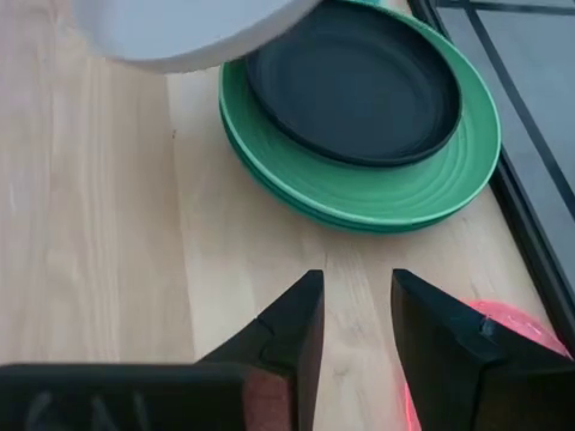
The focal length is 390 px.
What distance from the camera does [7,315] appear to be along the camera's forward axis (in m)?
0.270

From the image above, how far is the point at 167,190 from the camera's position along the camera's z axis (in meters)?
0.325

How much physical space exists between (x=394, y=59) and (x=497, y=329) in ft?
1.173

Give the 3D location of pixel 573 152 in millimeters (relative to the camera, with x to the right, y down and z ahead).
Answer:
(1260, -278, 1597)

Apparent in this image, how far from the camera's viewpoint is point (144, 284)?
0.291 m

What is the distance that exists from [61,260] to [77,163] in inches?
3.25

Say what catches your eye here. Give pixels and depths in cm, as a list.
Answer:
- black plate (352, 84): 35.4 cm
- pink plate (515, 316): 31.6 cm

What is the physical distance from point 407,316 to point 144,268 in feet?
0.815

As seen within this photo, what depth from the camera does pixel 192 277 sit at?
0.298m

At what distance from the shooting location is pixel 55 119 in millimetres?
339

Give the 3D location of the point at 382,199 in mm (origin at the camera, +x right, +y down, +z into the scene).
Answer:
(74, -13, 296)

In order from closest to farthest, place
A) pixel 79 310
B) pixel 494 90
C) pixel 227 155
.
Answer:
pixel 79 310
pixel 227 155
pixel 494 90

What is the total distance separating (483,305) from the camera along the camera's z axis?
1.040 feet

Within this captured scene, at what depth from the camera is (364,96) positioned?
349mm

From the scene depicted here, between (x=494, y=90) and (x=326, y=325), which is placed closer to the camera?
(x=326, y=325)

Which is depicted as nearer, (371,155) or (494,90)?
(371,155)

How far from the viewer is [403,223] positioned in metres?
0.275

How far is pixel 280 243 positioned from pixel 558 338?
25.5 centimetres
